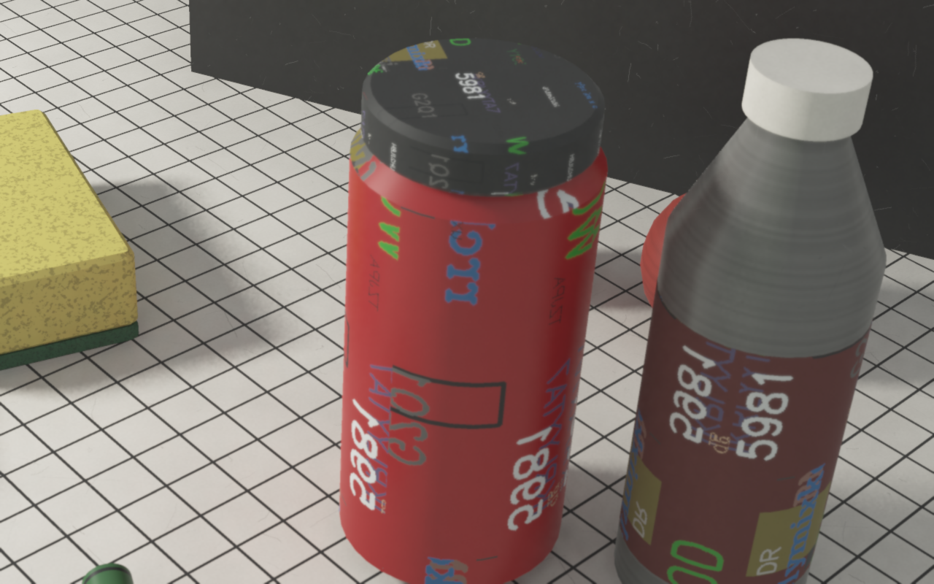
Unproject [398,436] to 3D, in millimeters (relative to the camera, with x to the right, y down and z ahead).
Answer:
(-19, 40, 443)

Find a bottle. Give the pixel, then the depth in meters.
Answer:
(756, 335), 0.411 meters

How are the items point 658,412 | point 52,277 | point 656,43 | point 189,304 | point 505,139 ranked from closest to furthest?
point 505,139 < point 658,412 < point 52,277 < point 189,304 < point 656,43

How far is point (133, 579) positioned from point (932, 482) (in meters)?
0.26

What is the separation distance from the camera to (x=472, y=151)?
0.39 m

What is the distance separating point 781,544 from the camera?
1.485ft

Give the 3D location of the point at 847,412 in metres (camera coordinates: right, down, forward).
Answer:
(0.104, 0.033, 0.442)

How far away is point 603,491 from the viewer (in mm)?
519

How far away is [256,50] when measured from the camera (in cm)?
72.2

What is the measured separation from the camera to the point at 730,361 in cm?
41.7

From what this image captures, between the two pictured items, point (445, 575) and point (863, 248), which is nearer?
point (863, 248)

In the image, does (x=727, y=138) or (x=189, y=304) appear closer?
(x=189, y=304)

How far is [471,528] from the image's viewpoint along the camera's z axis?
0.46 m

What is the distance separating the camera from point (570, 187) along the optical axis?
410 millimetres

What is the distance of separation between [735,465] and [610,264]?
0.20 metres

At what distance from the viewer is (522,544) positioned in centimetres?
46.8

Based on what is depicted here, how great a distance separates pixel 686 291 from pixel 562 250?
3.4 cm

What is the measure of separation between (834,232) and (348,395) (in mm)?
143
